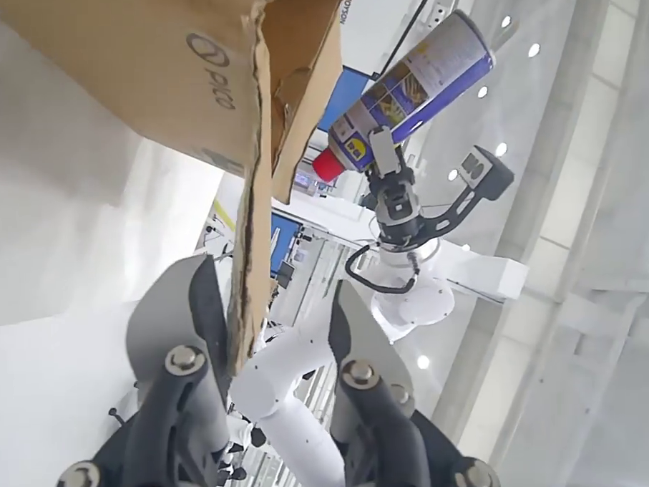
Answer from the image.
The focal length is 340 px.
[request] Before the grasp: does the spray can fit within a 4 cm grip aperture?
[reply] No
